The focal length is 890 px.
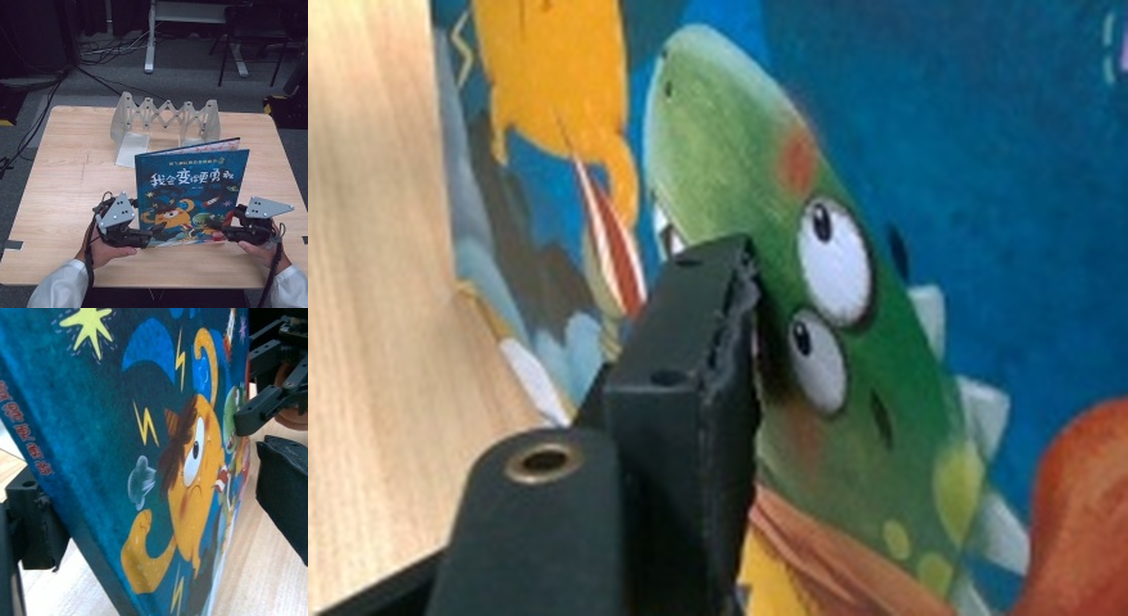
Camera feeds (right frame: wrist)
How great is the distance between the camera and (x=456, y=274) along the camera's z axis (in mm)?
267

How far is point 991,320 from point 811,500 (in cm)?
3.8

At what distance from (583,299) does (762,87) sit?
0.327 ft

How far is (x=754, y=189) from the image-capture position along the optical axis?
0.094m

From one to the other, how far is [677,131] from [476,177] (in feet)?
0.404

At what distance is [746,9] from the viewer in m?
0.087

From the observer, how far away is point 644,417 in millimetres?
73

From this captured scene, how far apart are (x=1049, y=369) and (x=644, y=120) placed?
0.075 m

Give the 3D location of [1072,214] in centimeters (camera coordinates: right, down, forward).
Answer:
(2.4, -0.6, 5.8)

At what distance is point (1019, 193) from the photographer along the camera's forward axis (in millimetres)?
62

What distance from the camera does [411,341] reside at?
0.254 m

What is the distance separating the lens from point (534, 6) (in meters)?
0.164

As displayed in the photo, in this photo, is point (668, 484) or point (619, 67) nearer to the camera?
point (668, 484)

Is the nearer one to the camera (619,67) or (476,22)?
(619,67)

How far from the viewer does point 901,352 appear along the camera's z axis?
78mm

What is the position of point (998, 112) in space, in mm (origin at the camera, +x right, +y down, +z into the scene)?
(20, -14, 61)

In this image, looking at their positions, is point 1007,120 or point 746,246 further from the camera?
point 746,246

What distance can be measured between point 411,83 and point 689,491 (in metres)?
0.329

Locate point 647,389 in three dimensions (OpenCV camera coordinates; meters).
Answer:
(-0.005, 0.006, 0.073)

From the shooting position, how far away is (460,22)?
0.203 metres

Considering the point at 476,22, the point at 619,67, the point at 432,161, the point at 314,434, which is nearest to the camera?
the point at 619,67

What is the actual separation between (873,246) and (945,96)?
17 millimetres

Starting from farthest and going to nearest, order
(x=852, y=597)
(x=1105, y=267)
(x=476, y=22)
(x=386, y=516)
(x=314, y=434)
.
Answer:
1. (x=314, y=434)
2. (x=386, y=516)
3. (x=476, y=22)
4. (x=852, y=597)
5. (x=1105, y=267)
